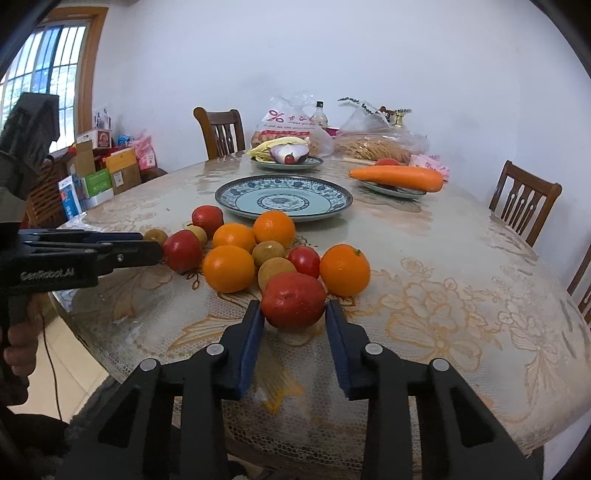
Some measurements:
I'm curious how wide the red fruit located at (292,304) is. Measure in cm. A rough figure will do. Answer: 3 cm, roughly.
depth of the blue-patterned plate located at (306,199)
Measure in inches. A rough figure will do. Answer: Somewhere near 12 in.
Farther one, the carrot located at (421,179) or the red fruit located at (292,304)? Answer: The carrot, by depth.
